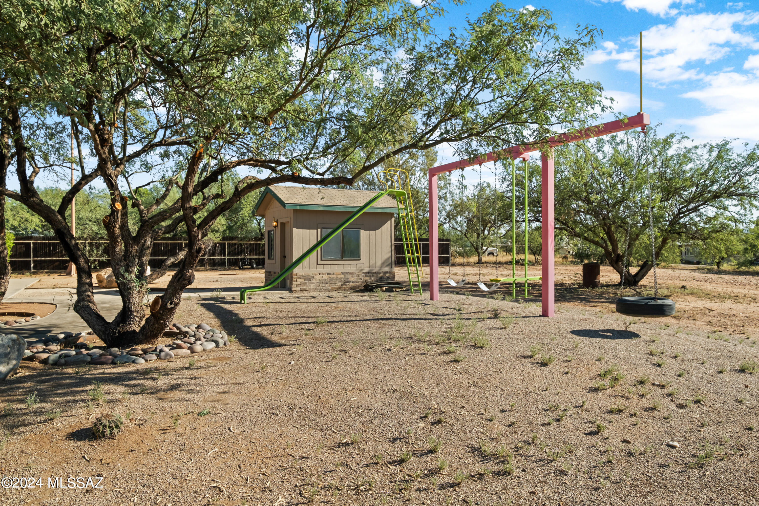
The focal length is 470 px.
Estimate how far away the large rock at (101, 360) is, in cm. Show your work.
Endpoints: (89, 361), (113, 359)
Physical size ≈ 31.1 cm
Size in the image = √((113 - 89)² + (361 - 359)²) = 24 px
Depth = focal length × physical size / size in the image = 470 × 31.1 / 24 = 609.0 cm
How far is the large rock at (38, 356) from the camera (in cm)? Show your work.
Endpoints: (25, 359), (49, 352)
Physical size ≈ 34.2 cm
Size in the image = √((49 - 25)² + (359 - 352)²) = 25 px
Depth = focal length × physical size / size in the image = 470 × 34.2 / 25 = 643.0 cm
